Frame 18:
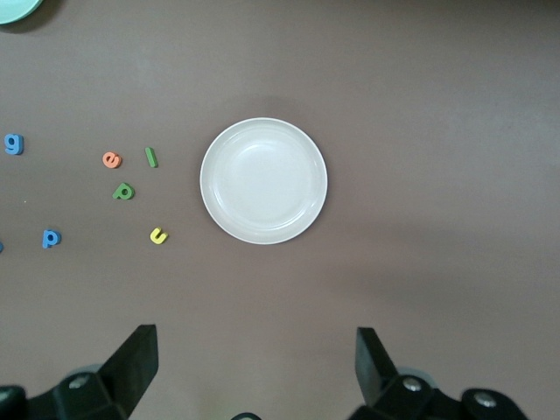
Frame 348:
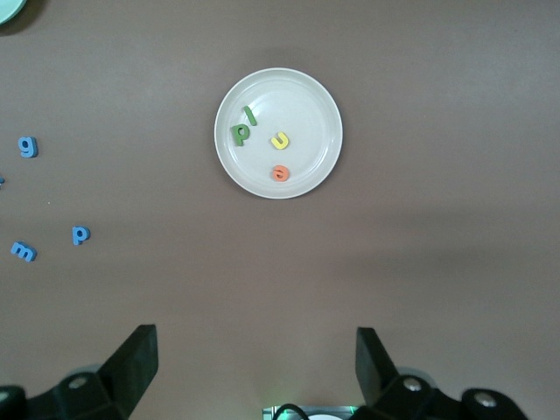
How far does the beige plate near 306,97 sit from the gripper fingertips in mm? 435 mm
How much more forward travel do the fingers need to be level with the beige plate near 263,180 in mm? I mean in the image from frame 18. 393 mm
